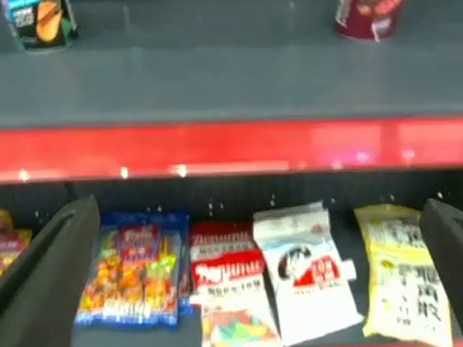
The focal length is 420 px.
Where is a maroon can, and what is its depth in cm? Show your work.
Location: (360, 15)
Opposite edges: (336, 17), (397, 17)
Size in the image = 397 - 336 = 61 px
Actual size ≈ 6.3 cm
Depth = focal length · actual size / size in the image = 420 · 6.3 / 61 = 43.4 cm
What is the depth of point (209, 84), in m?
0.372
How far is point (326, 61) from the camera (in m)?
0.403
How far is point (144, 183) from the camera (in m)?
0.753
